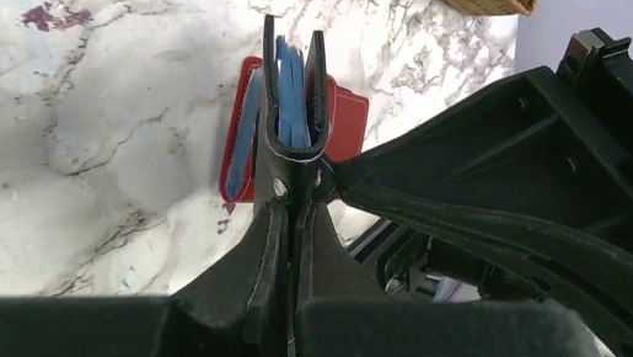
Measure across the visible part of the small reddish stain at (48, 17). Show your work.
True size ≈ 2.4 cm
Edge pixels: (22, 17), (91, 17)
Size in pixels = 91 − 22 = 69 px
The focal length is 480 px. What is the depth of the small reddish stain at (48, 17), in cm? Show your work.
Distance = focal length × true size ÷ size in pixels = 480 × 2.4 ÷ 69 = 16.7 cm
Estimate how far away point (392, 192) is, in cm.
17.2
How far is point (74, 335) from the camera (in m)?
0.03
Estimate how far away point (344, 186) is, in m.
0.18
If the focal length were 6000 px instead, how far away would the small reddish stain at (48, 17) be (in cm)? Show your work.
Distance = focal length × true size ÷ size in pixels = 6000 × 2.4 ÷ 69 = 208.7 cm
